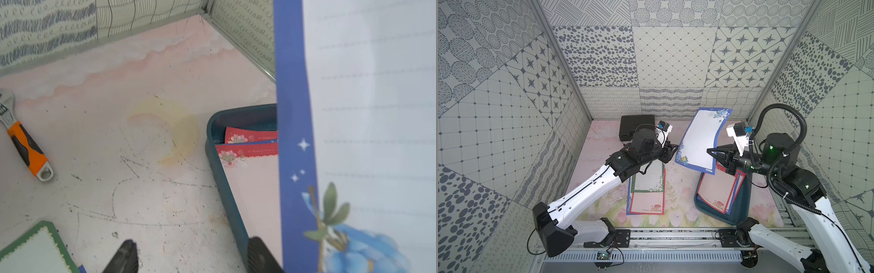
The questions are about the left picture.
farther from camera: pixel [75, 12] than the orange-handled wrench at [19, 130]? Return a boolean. True
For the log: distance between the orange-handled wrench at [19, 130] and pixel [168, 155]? 255 millimetres.
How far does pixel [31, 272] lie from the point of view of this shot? 315 millimetres.
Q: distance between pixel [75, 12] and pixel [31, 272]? 453 millimetres.
